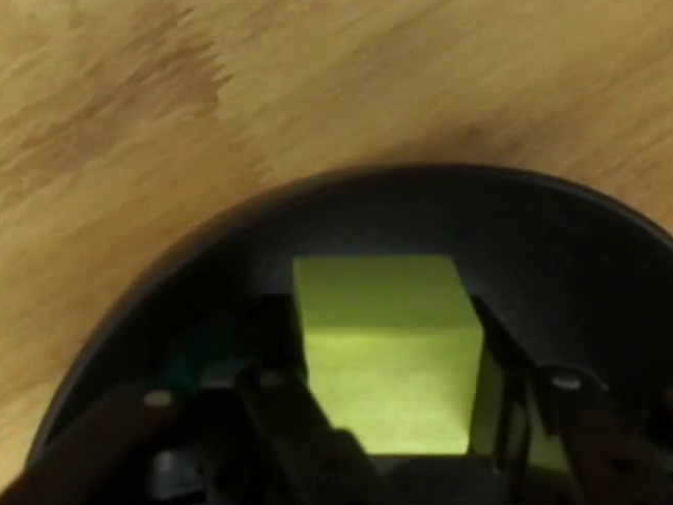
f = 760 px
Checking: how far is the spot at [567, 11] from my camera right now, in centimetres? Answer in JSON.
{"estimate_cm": 21.3}

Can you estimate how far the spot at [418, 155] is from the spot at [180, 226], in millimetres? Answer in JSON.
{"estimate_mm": 68}

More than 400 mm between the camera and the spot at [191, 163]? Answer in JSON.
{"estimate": false}

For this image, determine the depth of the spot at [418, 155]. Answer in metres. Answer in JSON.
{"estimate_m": 0.214}

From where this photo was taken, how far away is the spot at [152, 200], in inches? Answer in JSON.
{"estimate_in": 7.7}

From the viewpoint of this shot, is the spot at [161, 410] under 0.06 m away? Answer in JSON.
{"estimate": false}

